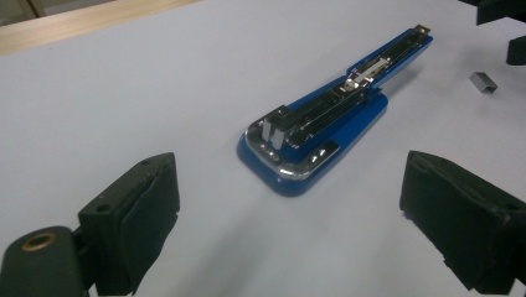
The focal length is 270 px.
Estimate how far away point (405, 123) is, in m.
0.226
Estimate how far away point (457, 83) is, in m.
0.273
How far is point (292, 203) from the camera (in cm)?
16.7
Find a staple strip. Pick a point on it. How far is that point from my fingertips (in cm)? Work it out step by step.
Where the fingertips would meet: at (286, 166), depth ≈ 11.4 cm
Staple strip: at (484, 81), depth ≈ 26.6 cm
Ahead = object depth - fingertip depth = 26.6 - 11.4 = 15.2 cm
Right of the fingertips ≈ 21.1 cm
Down from the fingertips ≈ -7.5 cm
Distance = sqrt(ahead^2 + right^2 + down^2) = sqrt(15.2^2 + 21.1^2 + (-7.5)^2) = 27.1 cm
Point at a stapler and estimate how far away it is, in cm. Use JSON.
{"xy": [323, 130], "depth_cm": 18.4}
